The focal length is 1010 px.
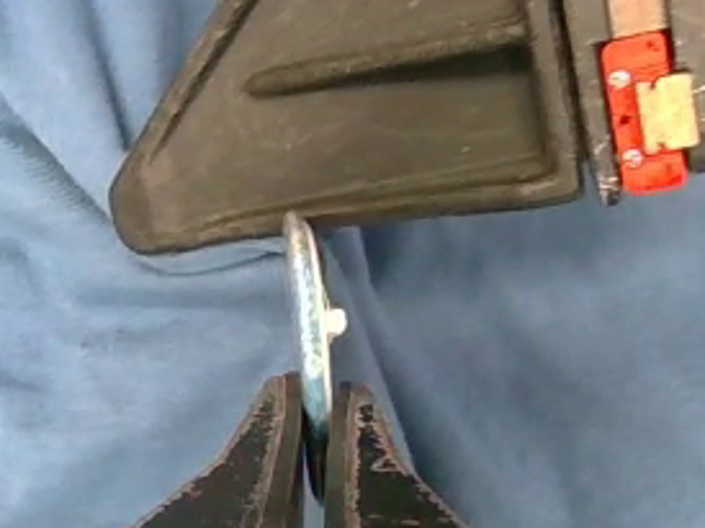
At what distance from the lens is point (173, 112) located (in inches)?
6.35

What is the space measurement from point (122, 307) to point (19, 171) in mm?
37

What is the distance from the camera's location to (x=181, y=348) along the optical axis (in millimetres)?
220

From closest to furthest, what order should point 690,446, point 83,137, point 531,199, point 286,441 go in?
point 286,441 → point 531,199 → point 83,137 → point 690,446

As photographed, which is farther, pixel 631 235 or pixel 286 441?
pixel 631 235

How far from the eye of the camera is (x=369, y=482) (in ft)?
0.34

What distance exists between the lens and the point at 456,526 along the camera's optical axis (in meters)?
0.09

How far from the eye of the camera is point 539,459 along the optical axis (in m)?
0.23

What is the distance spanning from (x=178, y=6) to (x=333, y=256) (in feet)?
0.21

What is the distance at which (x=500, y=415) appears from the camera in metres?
0.23

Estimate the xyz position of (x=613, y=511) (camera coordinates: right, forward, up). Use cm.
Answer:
(6.1, 23.2, -5.7)

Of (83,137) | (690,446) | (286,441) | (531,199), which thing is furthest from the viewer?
(690,446)

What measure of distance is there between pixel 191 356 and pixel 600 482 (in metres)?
0.10

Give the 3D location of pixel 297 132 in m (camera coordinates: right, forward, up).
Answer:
(-0.009, 0.158, 0.020)

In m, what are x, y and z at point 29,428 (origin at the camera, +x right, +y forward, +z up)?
(-0.068, 0.214, -0.035)

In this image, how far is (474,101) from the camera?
0.15 m

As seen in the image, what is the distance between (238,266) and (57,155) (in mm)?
45

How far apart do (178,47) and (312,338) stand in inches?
4.28

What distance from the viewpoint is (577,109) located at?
0.14 m

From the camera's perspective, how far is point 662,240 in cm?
24.0

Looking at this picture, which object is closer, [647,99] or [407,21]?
[647,99]

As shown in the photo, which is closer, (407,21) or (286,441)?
(286,441)

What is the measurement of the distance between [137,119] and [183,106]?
6.1 cm
